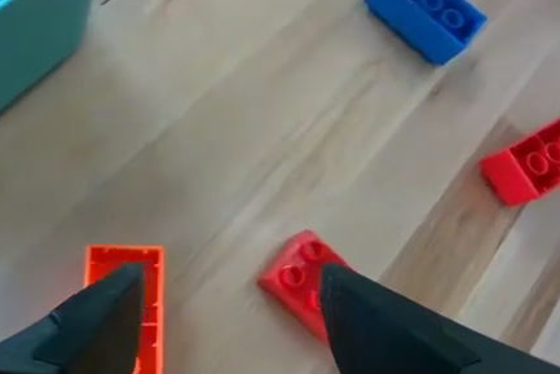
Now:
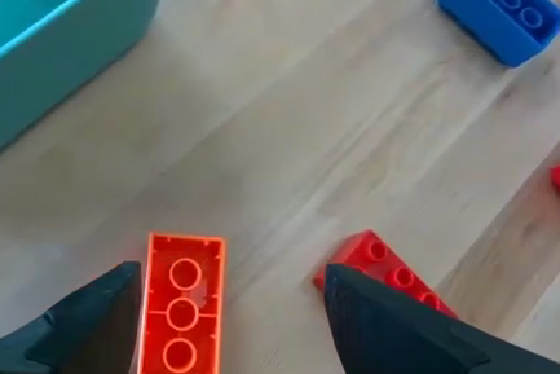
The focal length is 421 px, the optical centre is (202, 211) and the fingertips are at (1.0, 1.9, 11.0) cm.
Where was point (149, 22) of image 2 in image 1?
[84, 29]
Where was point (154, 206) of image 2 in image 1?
[92, 219]
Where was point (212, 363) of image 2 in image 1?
[155, 371]
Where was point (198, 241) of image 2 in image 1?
[137, 250]
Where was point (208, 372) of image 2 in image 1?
out of view
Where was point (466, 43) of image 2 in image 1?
[395, 44]
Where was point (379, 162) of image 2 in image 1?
[317, 163]
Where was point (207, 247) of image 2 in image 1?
[146, 256]
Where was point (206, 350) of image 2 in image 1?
[149, 358]
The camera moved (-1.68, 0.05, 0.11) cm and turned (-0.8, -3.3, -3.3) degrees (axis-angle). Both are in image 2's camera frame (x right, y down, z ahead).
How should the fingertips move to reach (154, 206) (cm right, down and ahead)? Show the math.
In image 1: (92, 219)
Lens distortion: small
Corrected for the turn = (92, 219) rotated by (0.8, 3.3, 3.3) degrees = (117, 207)
Shift in x = 117 − 154 = -37 px
Pixels from centre = 117 − 202 = -85 px
Depth = (focal length × move right − pixels from centre × move ahead) / shift = (421 × (-1.68) − (-85) × 0.11) / (-37) = (-707.28 − (-9.35)) / (-37) = -697.93 / (-37) = 18.9 cm
Right of the camera = (x − centre x) × depth / focal length = (154 − 202) × 18.9 / 421 = -2.2 cm
Down from the camera = (y − centre y) × depth / focal length = (206 − 211) × 18.9 / 421 = -0.2 cm
From the fingertips = (right, down, depth) − fingertips = (-2.2, -0.2, 18.9) − (1.0, 1.9, 11.0) = (-3.2, -2.1, 7.9) cm
Between the fingers? no
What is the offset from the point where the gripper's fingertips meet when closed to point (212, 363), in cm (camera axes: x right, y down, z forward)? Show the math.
In image 1: (155, 371)
Lens distortion: small
Corrected for the turn = (155, 371) rotated by (0.8, 3.3, 3.3) degrees = (171, 361)
Shift in x = 171 − 212 = -41 px
Pixels from centre = 171 − 202 = -31 px
Depth = (focal length × move right − pixels from centre × move ahead) / shift = (421 × (-1.68) − (-31) × 0.11) / (-41) = (-707.28 − (-3.41)) / (-41) = -703.87 / (-41) = 17.2 cm
Right of the camera = (x − centre x) × depth / focal length = (212 − 202) × 17.2 / 421 = 0.4 cm
Down from the camera = (y − centre y) × depth / focal length = (363 − 211) × 17.2 / 421 = 6.2 cm
From the fingertips = (right, down, depth) − fingertips = (0.4, 6.2, 17.2) − (1.0, 1.9, 11.0) = (-0.6, 4.3, 6.2) cm
Between the fingers? no
